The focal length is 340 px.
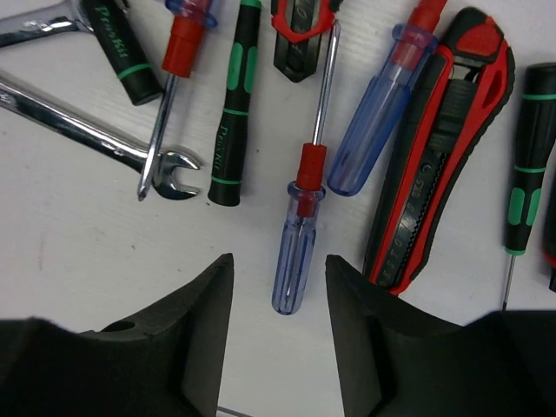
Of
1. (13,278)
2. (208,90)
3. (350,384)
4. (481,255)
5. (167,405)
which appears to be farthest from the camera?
(13,278)

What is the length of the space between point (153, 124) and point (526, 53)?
18.5 cm

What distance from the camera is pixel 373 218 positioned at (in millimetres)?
185

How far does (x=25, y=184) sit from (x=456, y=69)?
237 millimetres

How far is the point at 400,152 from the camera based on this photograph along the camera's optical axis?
16.4 cm

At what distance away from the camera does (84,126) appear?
0.593 ft

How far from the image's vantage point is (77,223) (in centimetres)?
20.6

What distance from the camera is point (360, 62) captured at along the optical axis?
163 millimetres

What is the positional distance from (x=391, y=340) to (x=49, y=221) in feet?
0.716

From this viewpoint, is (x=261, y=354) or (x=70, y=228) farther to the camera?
(x=261, y=354)

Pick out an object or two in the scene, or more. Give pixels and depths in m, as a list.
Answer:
- red-collared screwdriver [295, 234]: 0.185 m

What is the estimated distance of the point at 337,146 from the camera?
7.02 inches

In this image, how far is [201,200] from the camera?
19.5 centimetres

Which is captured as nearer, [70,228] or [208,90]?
[208,90]

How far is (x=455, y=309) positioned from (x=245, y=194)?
0.148m

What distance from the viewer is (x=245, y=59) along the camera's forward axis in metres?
0.157

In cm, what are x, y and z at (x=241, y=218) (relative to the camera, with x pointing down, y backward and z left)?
(0.4, -19.7, 2.3)

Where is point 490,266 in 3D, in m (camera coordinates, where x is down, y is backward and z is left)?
(0.032, -0.198, -0.122)
